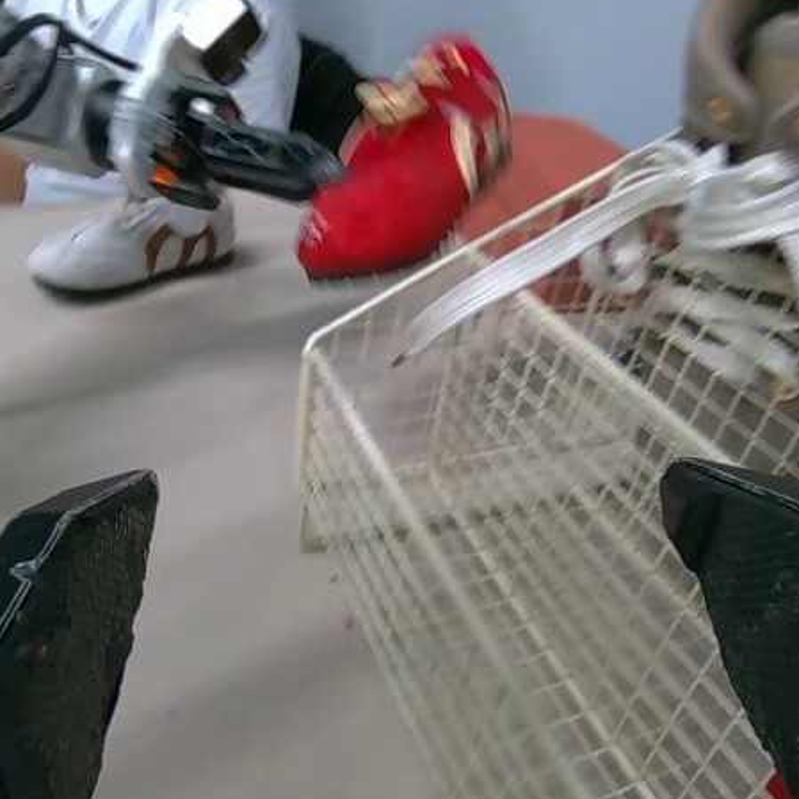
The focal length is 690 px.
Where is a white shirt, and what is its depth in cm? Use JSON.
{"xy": [120, 11], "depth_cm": 76.8}
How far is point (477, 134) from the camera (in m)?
0.311
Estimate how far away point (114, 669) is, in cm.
8.3
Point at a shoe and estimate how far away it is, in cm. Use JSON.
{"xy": [424, 152], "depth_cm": 30.9}
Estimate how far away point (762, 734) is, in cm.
7.8
